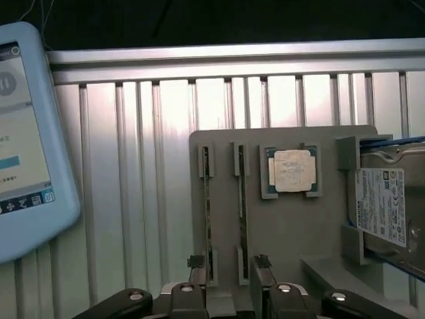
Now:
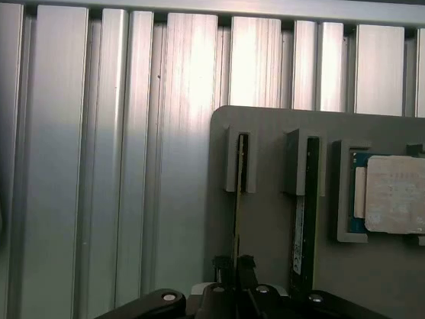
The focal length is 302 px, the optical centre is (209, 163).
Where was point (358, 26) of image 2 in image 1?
[268, 77]
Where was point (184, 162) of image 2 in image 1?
[176, 163]
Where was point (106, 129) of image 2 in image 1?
[131, 149]
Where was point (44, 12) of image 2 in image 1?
[90, 87]
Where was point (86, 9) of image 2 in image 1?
[113, 83]
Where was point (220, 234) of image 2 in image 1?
[200, 201]
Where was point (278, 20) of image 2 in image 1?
[222, 78]
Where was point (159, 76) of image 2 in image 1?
[157, 116]
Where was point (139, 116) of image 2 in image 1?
[149, 139]
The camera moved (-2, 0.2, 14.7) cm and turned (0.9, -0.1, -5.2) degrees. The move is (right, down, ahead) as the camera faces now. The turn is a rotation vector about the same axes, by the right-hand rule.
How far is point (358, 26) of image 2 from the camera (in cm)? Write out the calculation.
Same point in image 1: (268, 77)
Lens distortion: small
With the camera's turn undone = (268, 77) rotated by (-0.9, 0.1, 5.2) degrees = (276, 88)
Shift in x = 276 − 358 = -82 px
Pixels from centre = 276 − 209 = 67 px
Depth = (focal length × move right − pixels from centre × move ahead) / shift = (302 × (-2) − 67 × 14.7) / (-82) = (-604 − 984.9) / (-82) = -1588.9 / (-82) = 19.4 cm
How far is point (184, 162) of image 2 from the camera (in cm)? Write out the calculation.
Same point in image 1: (176, 163)
Lens distortion: small
With the camera's turn undone = (176, 163) rotated by (-0.9, 0.1, 5.2) degrees = (176, 165)
Shift in x = 176 − 184 = -8 px, too small to triangulate
Depth by eye ≈ 18.2 cm
